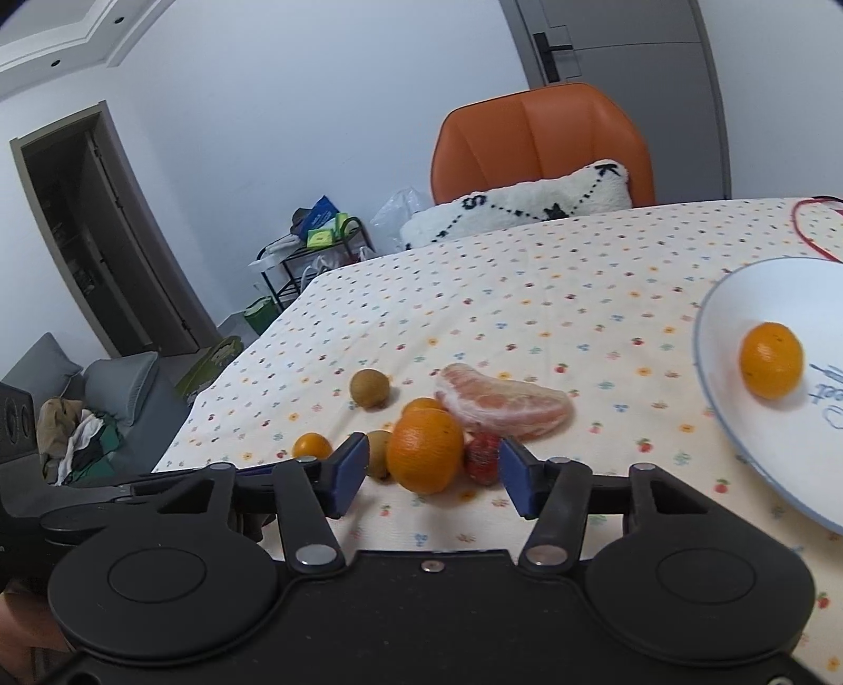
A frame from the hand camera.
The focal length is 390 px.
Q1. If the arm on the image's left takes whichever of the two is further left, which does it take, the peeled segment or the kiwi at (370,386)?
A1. The kiwi

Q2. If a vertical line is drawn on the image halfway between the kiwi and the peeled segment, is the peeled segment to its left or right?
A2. Right

